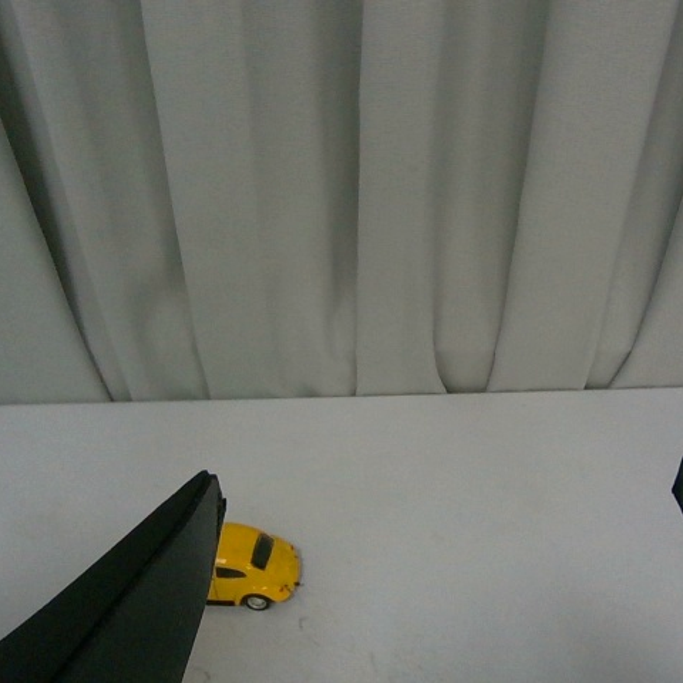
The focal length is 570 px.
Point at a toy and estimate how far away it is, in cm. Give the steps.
Pixel: (256, 565)
Endpoints: (250, 607), (265, 533)
Apparent size = √((265 - 250)² + (607 - 533)²) = 76 px
True size ≈ 4.5 cm
Depth = focal length × true size / apparent size = 570 × 4.5 / 76 = 33.8 cm
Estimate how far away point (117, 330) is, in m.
0.489
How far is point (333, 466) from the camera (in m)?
0.473
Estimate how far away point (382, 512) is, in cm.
42.8
